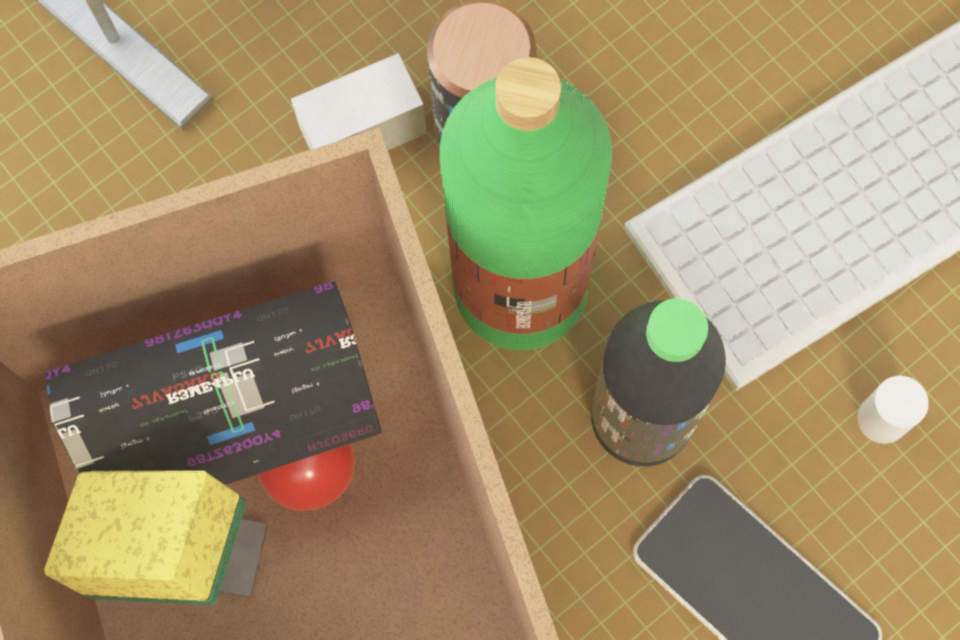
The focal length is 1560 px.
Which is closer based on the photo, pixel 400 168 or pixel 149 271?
pixel 149 271

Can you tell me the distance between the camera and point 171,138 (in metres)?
1.05

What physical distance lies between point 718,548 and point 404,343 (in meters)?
0.24

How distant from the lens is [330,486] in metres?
0.93

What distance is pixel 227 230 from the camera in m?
0.85

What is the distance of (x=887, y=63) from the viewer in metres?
1.06

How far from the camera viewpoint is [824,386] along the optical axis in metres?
1.00

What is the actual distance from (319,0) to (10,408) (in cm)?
35.9

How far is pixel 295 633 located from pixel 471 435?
0.26m

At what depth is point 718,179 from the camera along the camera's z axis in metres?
1.02

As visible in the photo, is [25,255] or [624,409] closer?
[25,255]

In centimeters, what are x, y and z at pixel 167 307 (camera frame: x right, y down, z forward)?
(-18.7, -0.7, 93.5)

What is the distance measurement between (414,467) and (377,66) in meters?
0.26

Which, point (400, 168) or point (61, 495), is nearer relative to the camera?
point (61, 495)

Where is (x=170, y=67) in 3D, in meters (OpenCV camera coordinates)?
(-0.209, -0.170, 1.053)

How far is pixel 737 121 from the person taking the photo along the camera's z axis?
3.443 ft

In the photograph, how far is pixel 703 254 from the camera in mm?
1009

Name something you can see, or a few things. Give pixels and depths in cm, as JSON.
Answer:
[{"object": "cylinder", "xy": [892, 409], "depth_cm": 94.4}, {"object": "bottle", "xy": [524, 203], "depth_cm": 77.0}]
